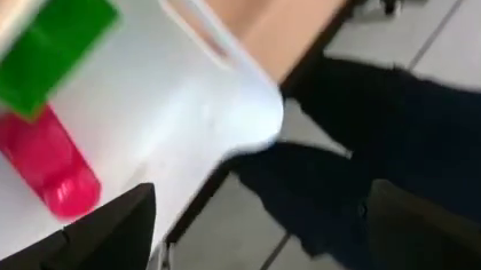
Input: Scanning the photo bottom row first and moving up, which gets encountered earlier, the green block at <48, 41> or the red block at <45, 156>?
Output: The red block.
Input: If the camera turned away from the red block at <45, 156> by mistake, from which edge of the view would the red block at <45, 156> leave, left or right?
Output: Left.
